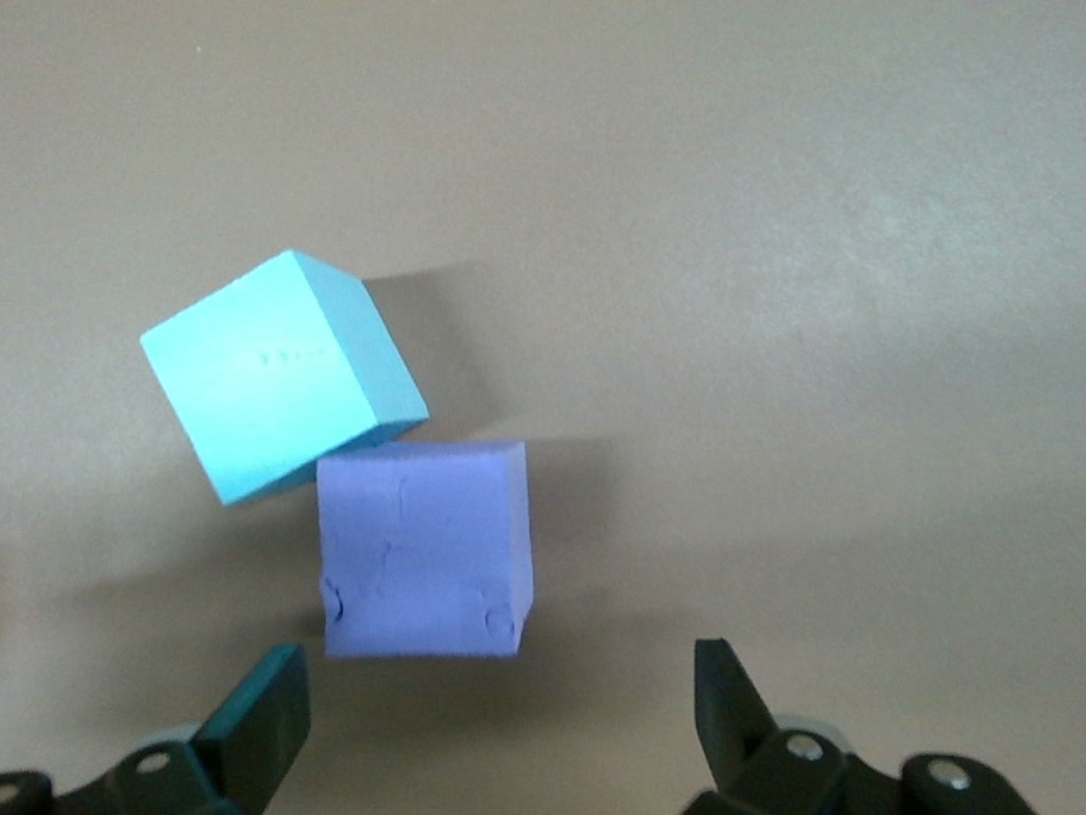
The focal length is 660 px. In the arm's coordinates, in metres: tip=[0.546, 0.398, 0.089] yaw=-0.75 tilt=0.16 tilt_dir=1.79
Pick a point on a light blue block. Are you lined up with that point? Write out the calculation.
Light blue block: pixel (280, 372)
Where the gripper would land: (530, 595)
Offset right in the picture ≈ -0.074 m
Offset up in the picture ≈ 0.072 m
Picture right, in the arm's axes = (cos(yaw), sin(yaw)) = (cos(-0.75), sin(-0.75)) = (0.732, -0.682)
Picture up, in the arm's axes = (-sin(yaw), cos(yaw)) = (0.682, 0.732)
Move = offset right × picture right + offset up × picture up = -0.074 × (0.732, -0.682) + 0.072 × (0.682, 0.732) = (-0.005, 0.103) m
Target = tip + move = (0.546, 0.398) + (-0.005, 0.103) = (0.541, 0.501) m
Length of the move = √((-0.005)² + 0.103²) = 0.103 m
Lined up (within 0.02 m)? 0.103 ≥ 0.02, so no
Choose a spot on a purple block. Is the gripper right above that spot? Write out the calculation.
Purple block: pixel (425, 522)
Where the gripper would land: (530, 595)
Offset right in the picture ≈ -0.030 m
Offset up in the picture ≈ 0.027 m
Picture right, in the arm's axes = (cos(yaw), sin(yaw)) = (cos(-0.75), sin(-0.75)) = (0.732, -0.682)
Picture up, in the arm's axes = (-sin(yaw), cos(yaw)) = (0.682, 0.732)
Move = offset right × picture right + offset up × picture up = -0.030 × (0.732, -0.682) + 0.027 × (0.682, 0.732) = (-0.004, 0.040) m
Target = tip + move = (0.546, 0.398) + (-0.004, 0.040) = (0.542, 0.438) m
Length of the move = √((-0.004)² + 0.040²) = 0.040 m
Lined up (within 0.02 m)? 0.040 ≥ 0.02, so no
